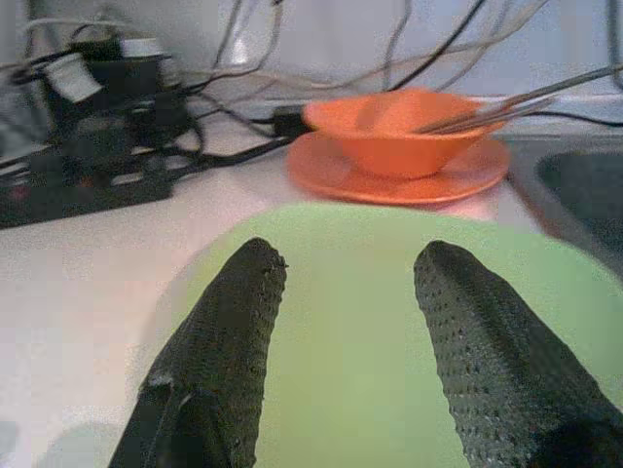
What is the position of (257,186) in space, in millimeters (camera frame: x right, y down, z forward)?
(-58, -51, 390)

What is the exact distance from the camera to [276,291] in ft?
0.309

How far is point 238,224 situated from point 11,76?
369 millimetres

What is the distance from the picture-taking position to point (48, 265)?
288mm

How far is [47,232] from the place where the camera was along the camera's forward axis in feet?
1.095

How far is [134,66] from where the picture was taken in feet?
1.555

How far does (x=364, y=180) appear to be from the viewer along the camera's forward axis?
37.5cm

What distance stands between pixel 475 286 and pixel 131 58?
1.749 ft

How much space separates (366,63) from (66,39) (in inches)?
15.77

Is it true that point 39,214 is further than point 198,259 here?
Yes

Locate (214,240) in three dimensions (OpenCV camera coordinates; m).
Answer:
(-0.080, 0.002, 0.308)

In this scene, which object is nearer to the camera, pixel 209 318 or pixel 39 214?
pixel 209 318

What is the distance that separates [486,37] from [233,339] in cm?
52.6

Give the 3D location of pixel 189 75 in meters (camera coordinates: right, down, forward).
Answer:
(-0.181, -0.233, 0.555)

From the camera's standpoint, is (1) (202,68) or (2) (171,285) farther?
(1) (202,68)

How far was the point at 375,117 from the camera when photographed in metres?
0.434

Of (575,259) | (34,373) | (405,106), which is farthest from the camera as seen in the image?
(405,106)

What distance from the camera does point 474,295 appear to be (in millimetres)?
74

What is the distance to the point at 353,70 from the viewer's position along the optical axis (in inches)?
20.46

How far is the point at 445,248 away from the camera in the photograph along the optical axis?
0.303 ft

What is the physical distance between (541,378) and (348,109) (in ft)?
1.314

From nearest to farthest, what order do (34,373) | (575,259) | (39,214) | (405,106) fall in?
1. (34,373)
2. (575,259)
3. (39,214)
4. (405,106)

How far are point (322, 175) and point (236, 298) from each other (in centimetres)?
31.9
